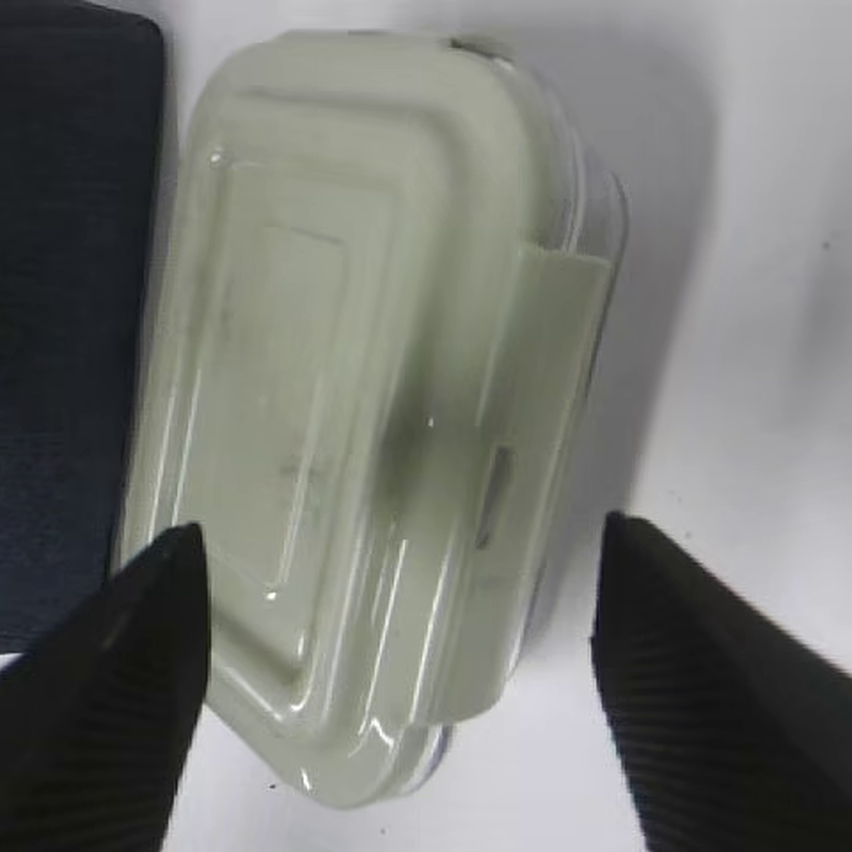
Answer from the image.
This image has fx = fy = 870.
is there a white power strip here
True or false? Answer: false
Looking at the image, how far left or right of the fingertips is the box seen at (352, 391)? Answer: left by 0.8cm
